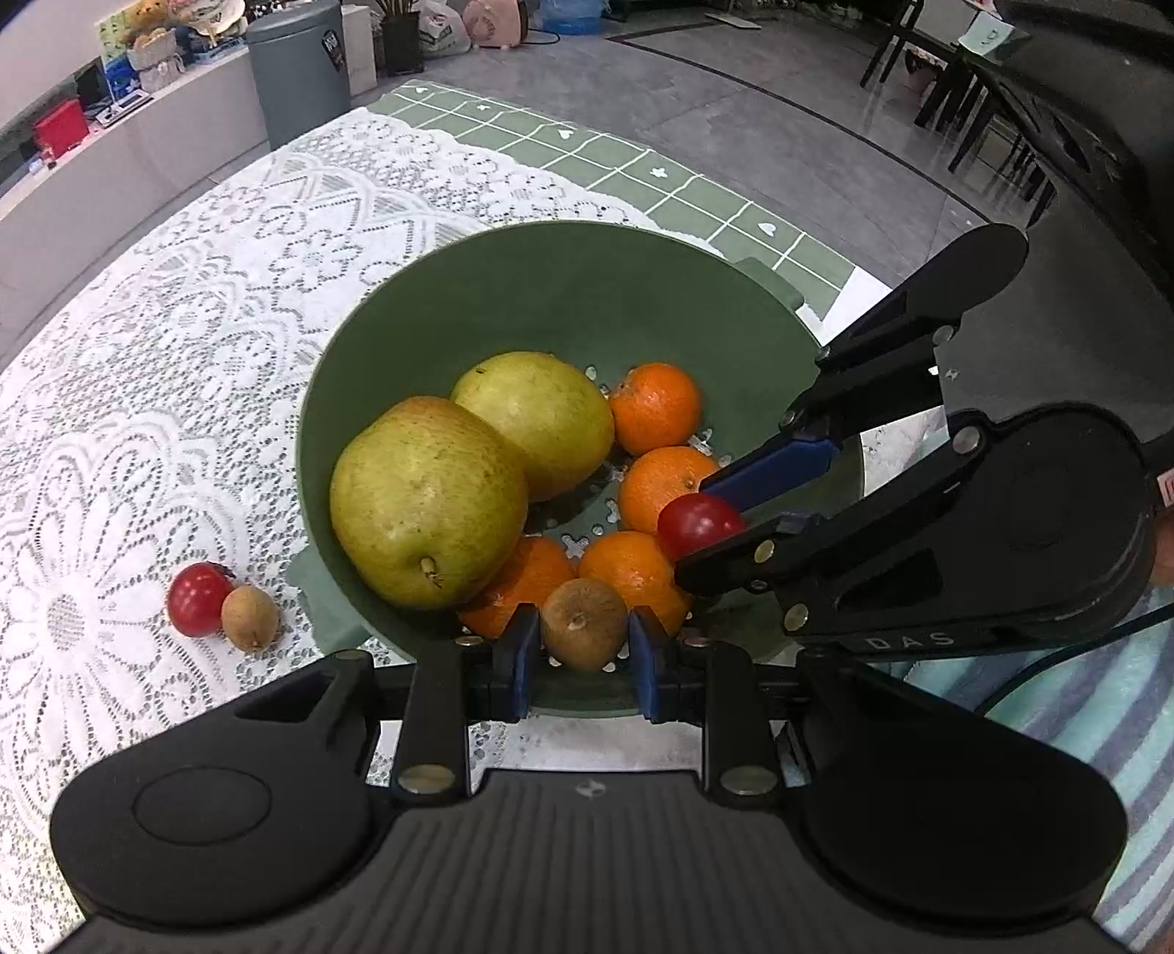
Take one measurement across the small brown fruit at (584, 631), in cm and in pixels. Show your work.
Actual size ≈ 2.6 cm
Edges: (584, 577), (584, 671)
Apparent size = 671 - 577 = 94 px
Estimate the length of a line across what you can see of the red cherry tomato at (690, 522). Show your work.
Actual size ≈ 2.8 cm
Edges: (657, 538), (730, 505)
Apparent size = √((730 - 657)² + (538 - 505)²) = 80 px
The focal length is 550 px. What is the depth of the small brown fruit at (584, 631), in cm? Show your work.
Distance from the camera = focal length · actual size / apparent size = 550 · 2.6 / 94 = 15.2 cm
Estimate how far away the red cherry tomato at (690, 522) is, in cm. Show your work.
Distance from the camera = focal length · actual size / apparent size = 550 · 2.8 / 80 = 19.2 cm
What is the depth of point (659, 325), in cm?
24.9
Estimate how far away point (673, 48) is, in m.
1.662
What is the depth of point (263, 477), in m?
0.236
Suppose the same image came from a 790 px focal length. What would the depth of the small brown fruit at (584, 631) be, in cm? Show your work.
Distance from the camera = focal length · actual size / apparent size = 790 · 2.6 / 94 = 21.9 cm
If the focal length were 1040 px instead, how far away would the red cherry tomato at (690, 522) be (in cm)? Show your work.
Distance from the camera = focal length · actual size / apparent size = 1040 · 2.8 / 80 = 36.4 cm
